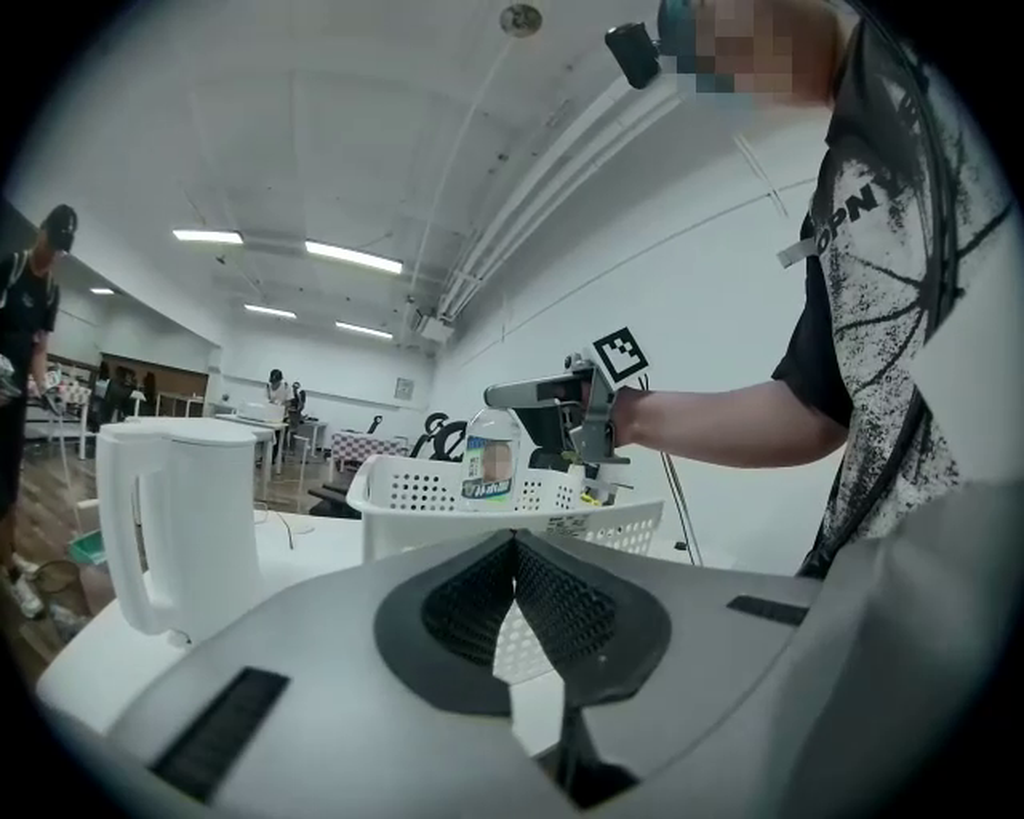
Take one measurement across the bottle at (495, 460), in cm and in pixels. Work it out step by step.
True size: about 5.8 cm
Edges: (463, 458), (515, 462)
Apparent size = sqrt((515 - 463)^2 + (462 - 458)^2) = 52 px
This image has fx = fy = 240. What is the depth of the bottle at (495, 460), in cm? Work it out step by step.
Distance from the camera = focal length * true size / apparent size = 240 * 5.8 / 52 = 26.8 cm
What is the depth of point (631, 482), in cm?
111.0
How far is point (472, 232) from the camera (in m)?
2.456
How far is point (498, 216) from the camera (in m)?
1.673
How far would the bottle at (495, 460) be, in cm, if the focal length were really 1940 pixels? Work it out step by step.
Distance from the camera = focal length * true size / apparent size = 1940 * 5.8 / 52 = 216.4 cm
